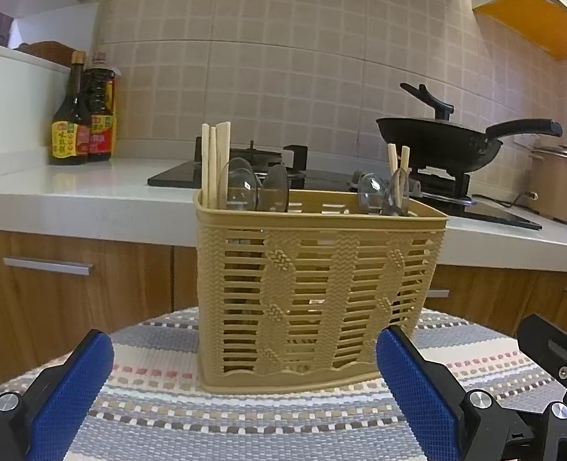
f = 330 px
Hey, which is nearer the camera, the surface at column 318, row 88 or the surface at column 355, row 282? -> The surface at column 355, row 282 is nearer the lens.
Checking: how far is the surface at column 339, row 408 from my camera right now? (Unit: cm) -> Depth: 22.6 cm.
what is distance of the surface at column 126, row 71 to the camera
(Unit: cm) -> It's about 79.3 cm away.
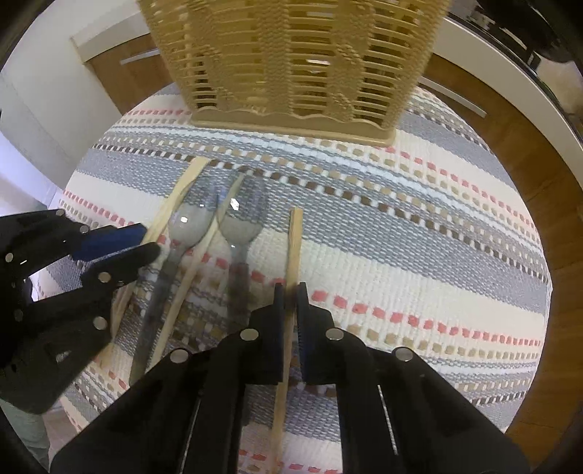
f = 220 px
Checking: how far is the surface at column 151, row 138 from my camera right now? (Unit: cm) -> Depth: 17.8 cm.
what is distance of the surface at column 335, row 287 to the camera
(Unit: cm) -> It's about 13.1 cm away.
